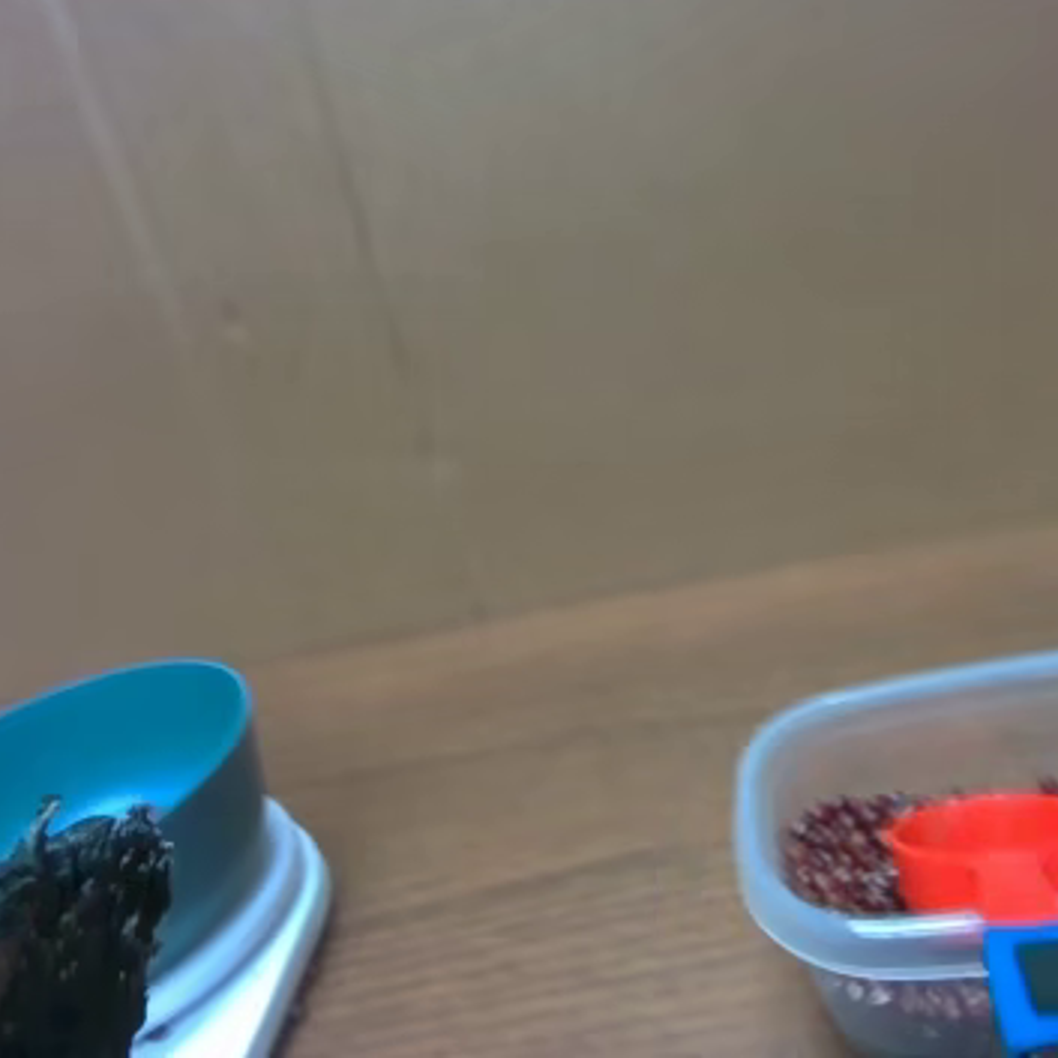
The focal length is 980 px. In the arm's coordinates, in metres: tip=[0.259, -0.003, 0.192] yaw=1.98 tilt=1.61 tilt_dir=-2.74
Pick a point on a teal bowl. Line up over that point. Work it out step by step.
Teal bowl: at (136, 738)
Going straight down, the gripper lands: below the image
Offset right in the image ≈ -0.269 m
Offset up in the image ≈ 0.291 m
Image right, in the arm's axes = (cos(yaw), sin(yaw)) = (cos(1.98), sin(1.98)) = (-0.398, 0.917)
Image up, in the arm's axes = (-sin(yaw), cos(yaw)) = (-0.917, -0.398)
Move = offset right × image right + offset up × image up = -0.269 × (-0.398, 0.917) + 0.291 × (-0.917, -0.398) = (-0.160, -0.362) m
Target = tip + move = (0.259, -0.003) + (-0.160, -0.362) = (0.099, -0.365) m
Distance to move = √((-0.160)² + (-0.362)²) = 0.396 m
Lined up already (within 0.02 m)? 0.396 ≥ 0.02, so no
